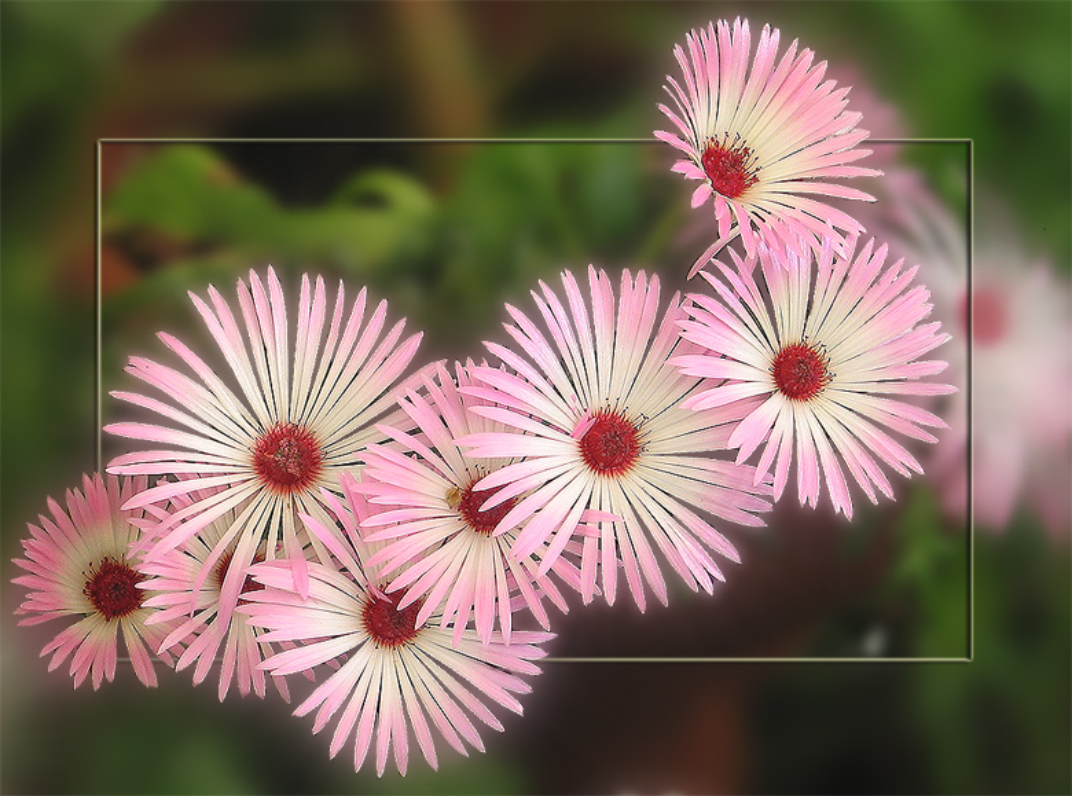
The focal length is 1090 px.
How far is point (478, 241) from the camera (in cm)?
17.3
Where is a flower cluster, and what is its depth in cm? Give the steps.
Pixel: (498, 440)
Edges: (51, 667), (910, 268)
Apparent size = √((910 - 51)² + (667 - 268)²) = 947 px
True size ≈ 11.0 cm
Depth = focal length · true size / apparent size = 1090 · 11.0 / 947 = 12.7 cm
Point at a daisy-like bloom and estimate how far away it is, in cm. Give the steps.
Pixel: (261, 422)
Edges: (157, 557), (363, 290)
Apparent size = √((363 - 157)² + (557 - 290)²) = 337 px
True size ≈ 4.0 cm
Depth = focal length · true size / apparent size = 1090 · 4.0 / 337 = 12.9 cm
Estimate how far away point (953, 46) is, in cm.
17.6
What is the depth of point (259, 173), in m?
0.17
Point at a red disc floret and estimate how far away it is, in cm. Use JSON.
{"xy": [287, 458], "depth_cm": 12.8}
